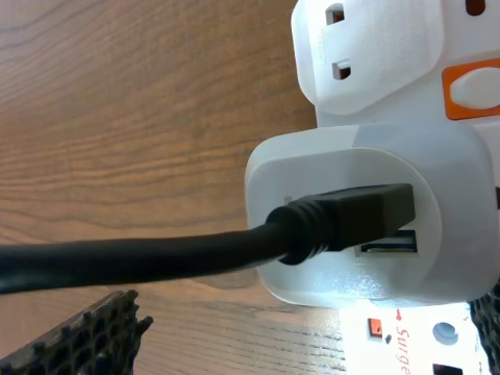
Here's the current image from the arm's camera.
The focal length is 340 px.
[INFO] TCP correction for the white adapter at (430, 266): right 3.1 cm, up 2.5 cm
